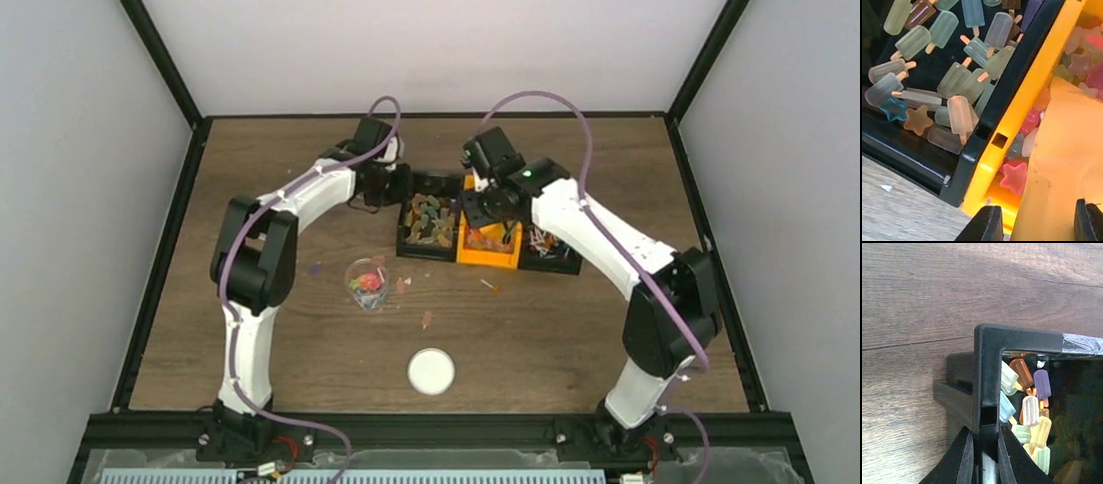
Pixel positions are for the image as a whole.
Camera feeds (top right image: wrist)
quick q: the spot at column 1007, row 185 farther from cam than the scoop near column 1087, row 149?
Yep
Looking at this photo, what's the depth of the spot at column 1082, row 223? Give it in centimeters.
It's about 8.1 cm away.
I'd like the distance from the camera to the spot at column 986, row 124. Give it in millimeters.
Roughly 169 mm.
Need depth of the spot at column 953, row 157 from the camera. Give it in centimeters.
Looks like 22.1 cm.
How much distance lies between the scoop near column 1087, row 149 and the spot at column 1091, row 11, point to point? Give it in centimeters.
~12.9 cm
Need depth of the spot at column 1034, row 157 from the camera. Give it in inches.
Around 5.1 in.
